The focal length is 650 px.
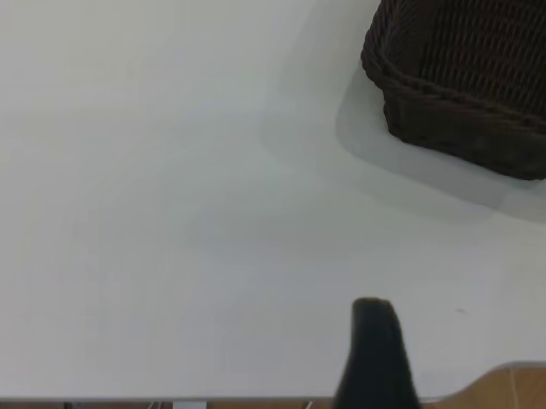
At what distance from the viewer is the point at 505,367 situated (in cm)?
45.9

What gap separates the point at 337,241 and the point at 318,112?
0.118 meters

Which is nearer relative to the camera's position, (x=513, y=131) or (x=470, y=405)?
(x=513, y=131)

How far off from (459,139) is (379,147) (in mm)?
69

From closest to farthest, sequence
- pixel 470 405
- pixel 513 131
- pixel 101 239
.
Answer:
pixel 513 131 → pixel 101 239 → pixel 470 405

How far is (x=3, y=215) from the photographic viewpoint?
51.5cm

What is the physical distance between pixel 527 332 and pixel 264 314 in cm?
19.0

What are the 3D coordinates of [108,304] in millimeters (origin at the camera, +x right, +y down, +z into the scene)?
(-120, 74, 483)

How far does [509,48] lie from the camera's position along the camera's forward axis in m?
0.565

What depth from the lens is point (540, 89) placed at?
546mm

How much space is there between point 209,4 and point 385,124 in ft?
0.661

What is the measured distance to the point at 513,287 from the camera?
0.482m

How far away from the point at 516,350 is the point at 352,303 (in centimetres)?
12.0

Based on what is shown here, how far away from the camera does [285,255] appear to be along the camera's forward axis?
49.7 centimetres

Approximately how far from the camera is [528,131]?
1.401 ft

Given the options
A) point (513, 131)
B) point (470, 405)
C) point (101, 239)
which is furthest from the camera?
point (470, 405)

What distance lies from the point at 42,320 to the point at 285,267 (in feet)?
0.590

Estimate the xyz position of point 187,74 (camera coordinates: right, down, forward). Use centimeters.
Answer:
(-7.5, -11.4, 56.9)

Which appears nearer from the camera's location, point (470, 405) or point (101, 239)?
point (101, 239)

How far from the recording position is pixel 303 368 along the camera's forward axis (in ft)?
1.512

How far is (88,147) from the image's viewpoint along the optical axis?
1.769ft

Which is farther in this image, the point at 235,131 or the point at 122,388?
the point at 235,131

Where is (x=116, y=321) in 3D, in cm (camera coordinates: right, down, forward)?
(-11.4, 8.5, 47.8)
